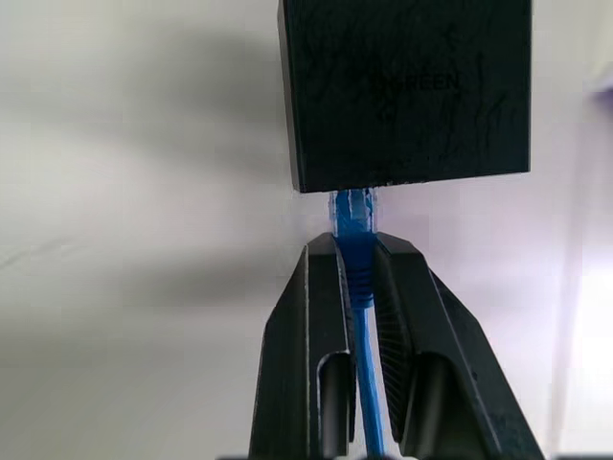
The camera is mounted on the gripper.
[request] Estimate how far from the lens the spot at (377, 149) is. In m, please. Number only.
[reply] 0.077
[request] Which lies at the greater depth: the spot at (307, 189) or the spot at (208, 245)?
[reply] spot at (208, 245)
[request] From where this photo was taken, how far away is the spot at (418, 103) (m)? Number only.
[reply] 0.076
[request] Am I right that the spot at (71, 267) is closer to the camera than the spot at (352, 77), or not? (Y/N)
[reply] N
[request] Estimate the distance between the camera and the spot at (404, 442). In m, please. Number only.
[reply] 0.066
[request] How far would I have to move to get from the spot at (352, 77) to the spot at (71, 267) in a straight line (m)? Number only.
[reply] 0.092
